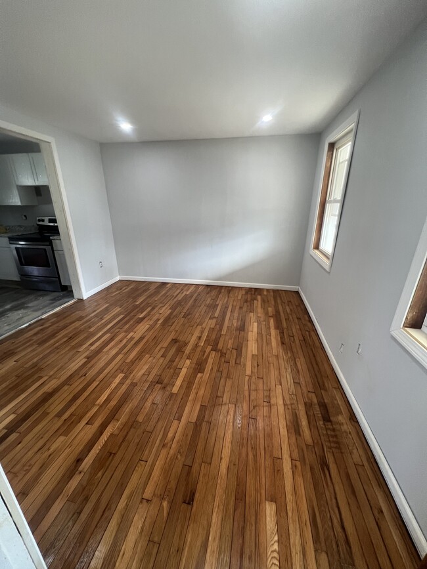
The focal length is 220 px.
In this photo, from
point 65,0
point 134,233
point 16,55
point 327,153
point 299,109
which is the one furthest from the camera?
point 134,233

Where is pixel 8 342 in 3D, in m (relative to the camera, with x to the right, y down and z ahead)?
(-2.38, 0.68, 2.53)

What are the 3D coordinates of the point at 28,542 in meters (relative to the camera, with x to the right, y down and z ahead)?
(-0.62, 0.86, 0.73)

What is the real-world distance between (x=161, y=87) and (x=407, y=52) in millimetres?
1810

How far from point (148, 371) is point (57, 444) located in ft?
2.65

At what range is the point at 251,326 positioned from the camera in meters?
2.88

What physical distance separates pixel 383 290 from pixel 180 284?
11.3 feet

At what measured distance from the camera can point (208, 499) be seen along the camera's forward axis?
1.20 meters

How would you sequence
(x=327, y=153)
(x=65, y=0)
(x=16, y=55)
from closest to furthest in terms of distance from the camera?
1. (x=65, y=0)
2. (x=16, y=55)
3. (x=327, y=153)

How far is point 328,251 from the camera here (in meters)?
2.93

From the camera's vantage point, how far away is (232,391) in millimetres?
1888

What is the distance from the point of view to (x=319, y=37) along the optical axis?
1.37m

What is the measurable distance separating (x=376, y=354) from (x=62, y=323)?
3.47 m

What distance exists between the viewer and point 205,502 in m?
1.19

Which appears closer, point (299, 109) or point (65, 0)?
point (65, 0)

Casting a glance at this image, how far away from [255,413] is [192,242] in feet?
10.3

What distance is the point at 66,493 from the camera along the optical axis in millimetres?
1224

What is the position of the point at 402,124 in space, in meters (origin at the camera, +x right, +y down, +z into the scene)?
(1.20, -1.02, 1.38)

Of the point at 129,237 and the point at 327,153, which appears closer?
the point at 327,153

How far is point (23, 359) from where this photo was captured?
2.27 metres

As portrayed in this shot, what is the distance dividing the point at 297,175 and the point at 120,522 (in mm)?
4186

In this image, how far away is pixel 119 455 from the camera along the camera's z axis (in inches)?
55.3

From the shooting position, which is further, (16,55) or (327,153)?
(327,153)
